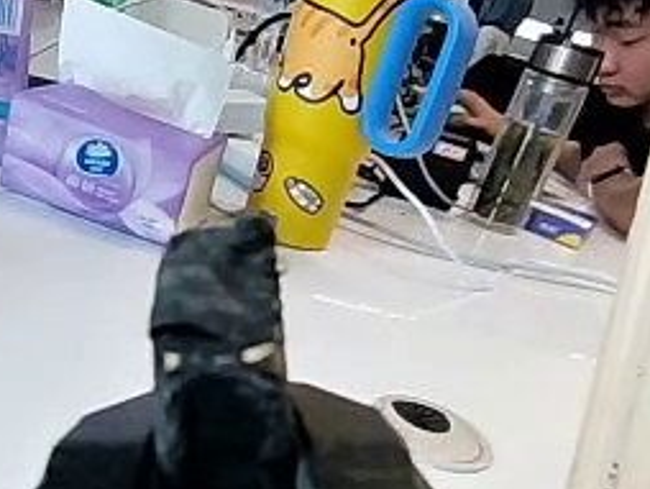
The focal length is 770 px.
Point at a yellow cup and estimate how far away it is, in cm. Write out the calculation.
Position in the image: (364, 11)
Edge pixels: (280, 69), (444, 117)
Apparent size = √((444 - 280)² + (117 - 69)²) = 171 px
Physical size ≈ 11.6 cm
Distance from the camera = focal length × physical size / apparent size = 770 × 11.6 / 171 = 52.2 cm
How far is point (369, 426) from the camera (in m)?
0.082
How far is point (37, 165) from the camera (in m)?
0.444
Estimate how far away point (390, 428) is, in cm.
8.2
